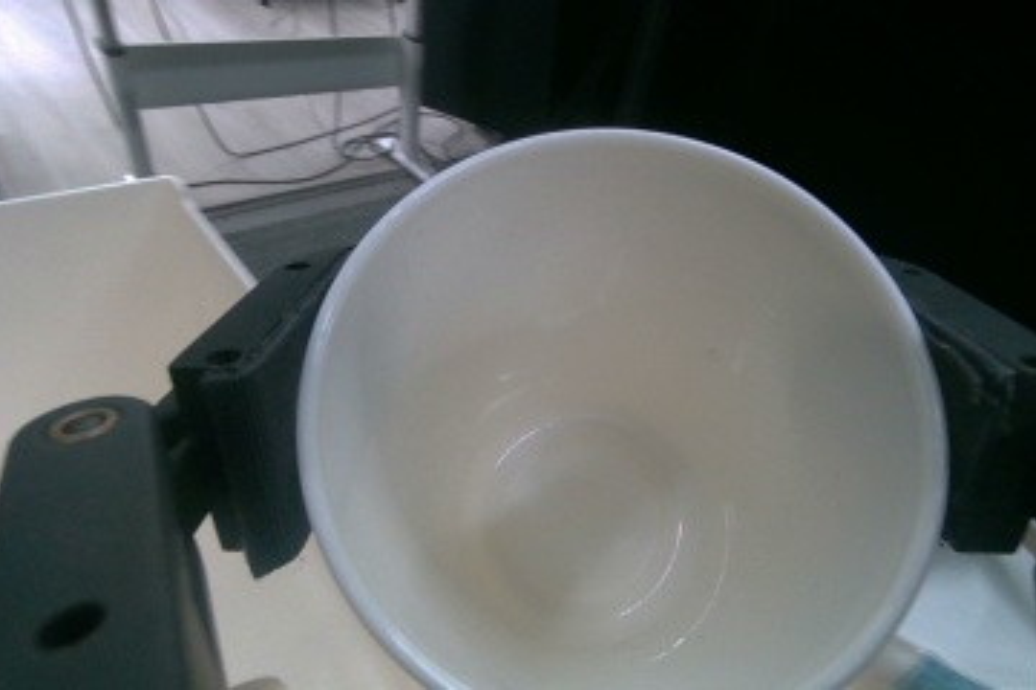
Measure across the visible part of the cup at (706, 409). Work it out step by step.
True size ≈ 8.1 cm
Opposite edges: (297, 409), (942, 409)
Size in pixels = 942 - 297 = 645 px
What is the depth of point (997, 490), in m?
0.075
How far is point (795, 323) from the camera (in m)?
0.096
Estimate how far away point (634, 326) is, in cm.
11.3
